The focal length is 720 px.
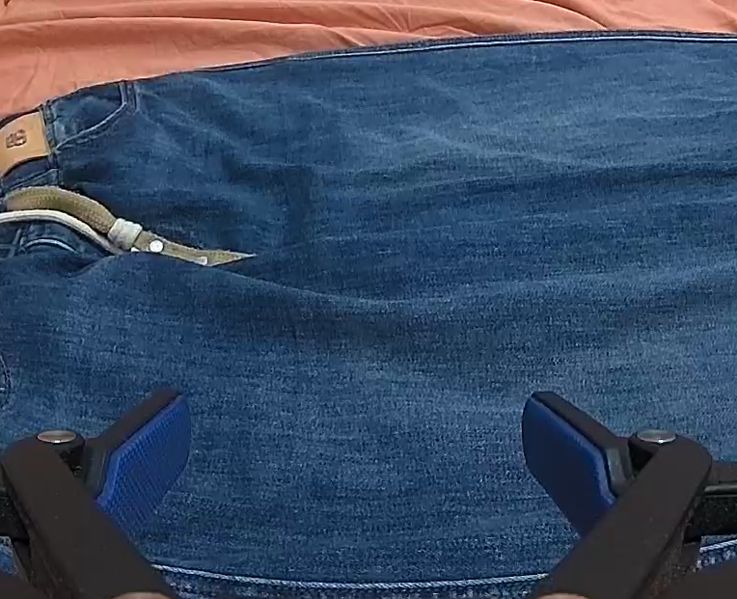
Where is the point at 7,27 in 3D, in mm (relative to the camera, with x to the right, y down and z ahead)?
(-355, -260, 606)

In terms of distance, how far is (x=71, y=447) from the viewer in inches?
3.94

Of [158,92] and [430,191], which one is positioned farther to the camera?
[158,92]

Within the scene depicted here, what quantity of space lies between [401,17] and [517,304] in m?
0.332

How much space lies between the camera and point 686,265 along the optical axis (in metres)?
0.343

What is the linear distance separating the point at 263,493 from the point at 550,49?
0.382 meters

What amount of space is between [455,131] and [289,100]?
0.112 metres

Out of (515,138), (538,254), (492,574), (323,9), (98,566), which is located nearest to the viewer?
(98,566)

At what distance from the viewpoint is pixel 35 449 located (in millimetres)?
95

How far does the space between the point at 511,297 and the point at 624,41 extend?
0.282 m

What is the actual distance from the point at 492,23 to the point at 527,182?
22.1 centimetres

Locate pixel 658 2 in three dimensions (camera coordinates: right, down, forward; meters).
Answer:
(0.259, -0.258, 0.563)

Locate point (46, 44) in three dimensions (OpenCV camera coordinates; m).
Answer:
(-0.304, -0.235, 0.601)

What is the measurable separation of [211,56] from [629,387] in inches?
17.23

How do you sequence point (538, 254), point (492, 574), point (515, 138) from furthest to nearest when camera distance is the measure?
point (515, 138), point (538, 254), point (492, 574)

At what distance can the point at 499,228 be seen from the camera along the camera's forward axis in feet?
1.217

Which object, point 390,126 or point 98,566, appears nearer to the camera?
point 98,566

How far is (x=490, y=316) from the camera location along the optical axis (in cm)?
33.0

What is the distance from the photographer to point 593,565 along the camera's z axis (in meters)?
0.072

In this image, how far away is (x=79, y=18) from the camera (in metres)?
0.598

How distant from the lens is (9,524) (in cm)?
8.8

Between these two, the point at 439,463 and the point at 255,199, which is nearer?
the point at 439,463

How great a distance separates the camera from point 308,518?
268 millimetres
